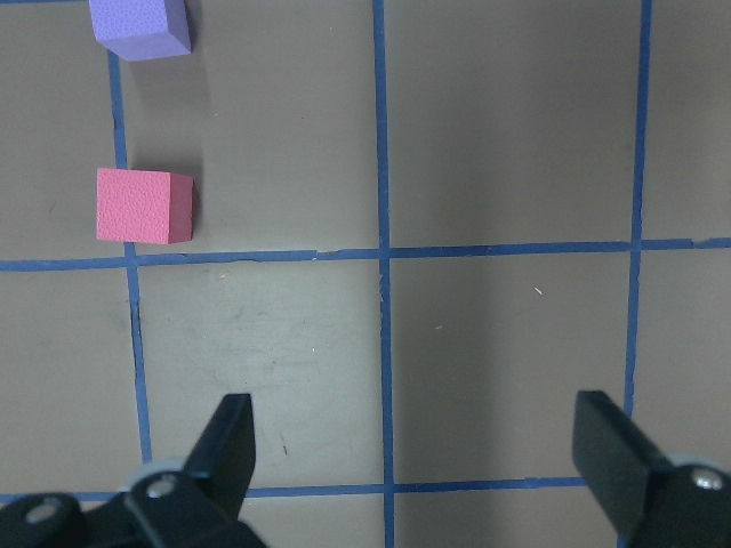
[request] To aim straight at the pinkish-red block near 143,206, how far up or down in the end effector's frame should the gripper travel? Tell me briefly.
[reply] 3.4 cm up.
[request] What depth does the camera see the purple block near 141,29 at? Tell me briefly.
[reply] Around 41.8 cm.
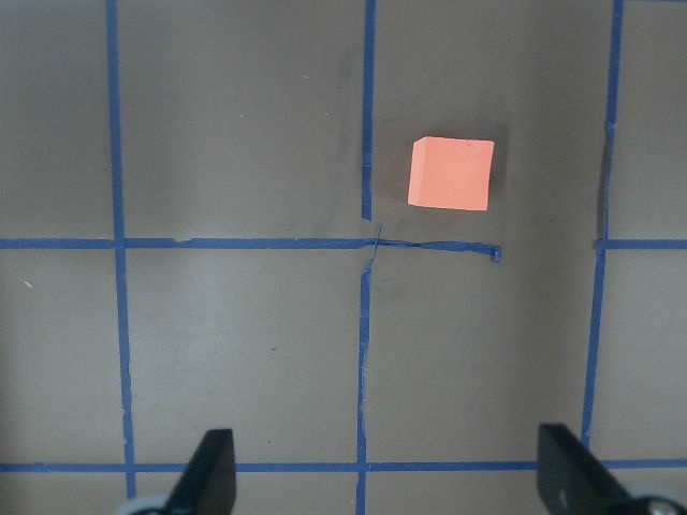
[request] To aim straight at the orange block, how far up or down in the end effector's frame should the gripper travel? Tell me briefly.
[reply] 10.5 cm up.
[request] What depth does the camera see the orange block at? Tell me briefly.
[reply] Around 42.4 cm.
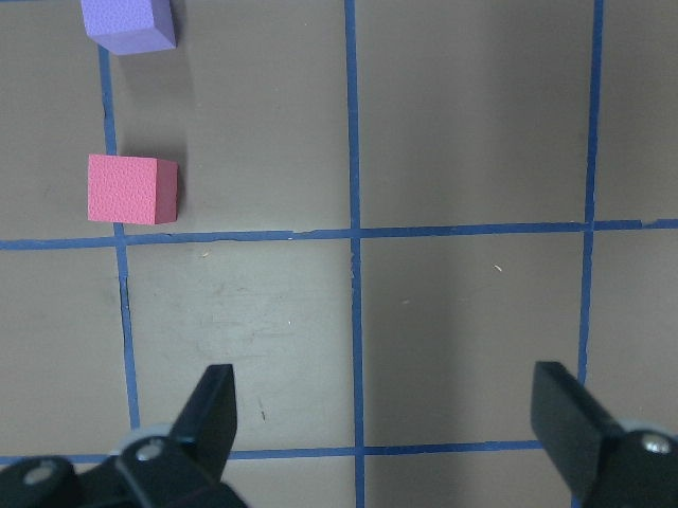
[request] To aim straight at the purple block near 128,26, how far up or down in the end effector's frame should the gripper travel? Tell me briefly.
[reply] 17.2 cm up.
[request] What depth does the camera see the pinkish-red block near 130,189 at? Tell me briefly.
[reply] Around 43.9 cm.
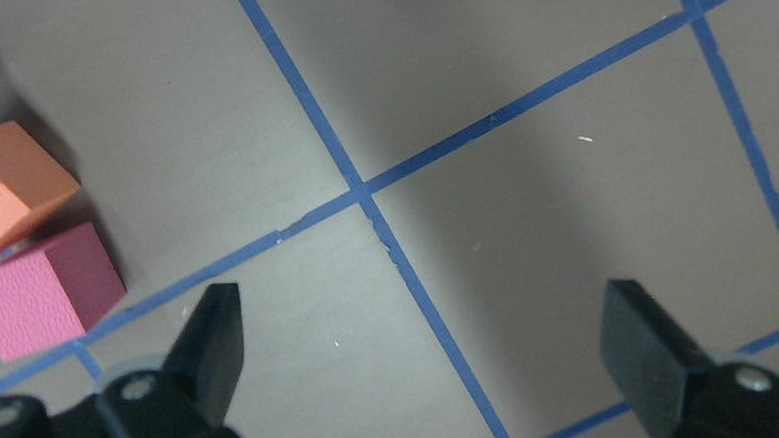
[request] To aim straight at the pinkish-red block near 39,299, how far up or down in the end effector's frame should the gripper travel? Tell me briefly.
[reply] 9.7 cm down.
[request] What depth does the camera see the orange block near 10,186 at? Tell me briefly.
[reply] Around 35.7 cm.
